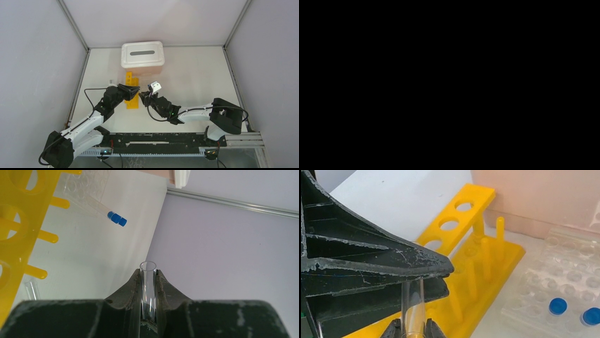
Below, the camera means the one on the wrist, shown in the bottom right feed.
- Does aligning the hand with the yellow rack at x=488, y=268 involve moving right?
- Yes.
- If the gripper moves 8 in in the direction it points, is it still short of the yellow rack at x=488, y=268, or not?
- No.
